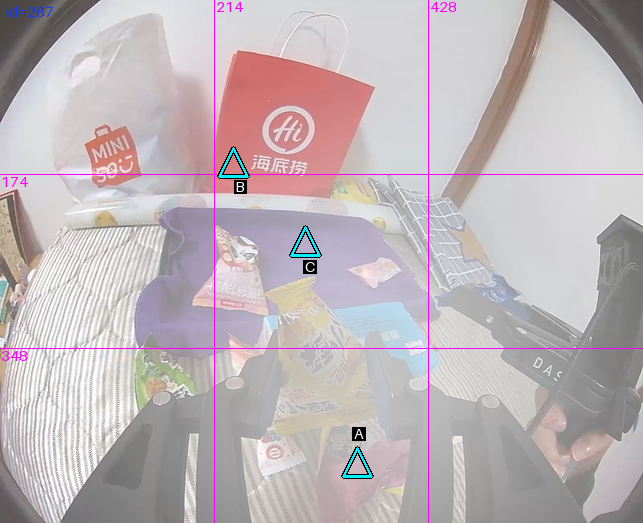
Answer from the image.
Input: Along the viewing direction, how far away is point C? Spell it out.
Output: thirty-eight centimetres
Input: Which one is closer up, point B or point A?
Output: point A
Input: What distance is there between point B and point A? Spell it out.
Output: forty-two centimetres
